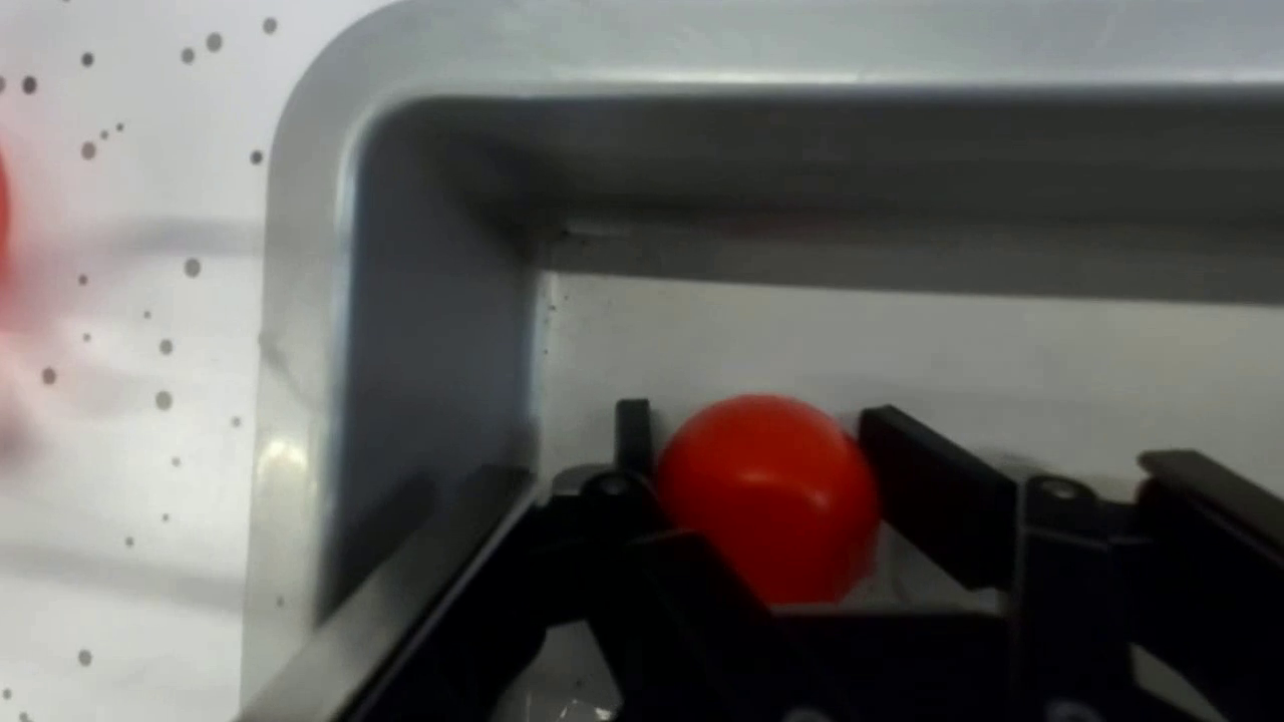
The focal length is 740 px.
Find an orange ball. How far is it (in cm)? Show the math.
Position in the image: (764, 477)
Endpoints: (691, 417), (868, 571)
Size in the image = √((868 − 691)² + (571 − 417)²) = 235 px
Real size ≈ 4.6 cm
Distance from the camera = focal length × real size ÷ size in the image = 740 × 4.6 ÷ 235 = 14.5 cm
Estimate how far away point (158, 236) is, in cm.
12.3
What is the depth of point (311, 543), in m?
0.116
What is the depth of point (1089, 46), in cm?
9.2
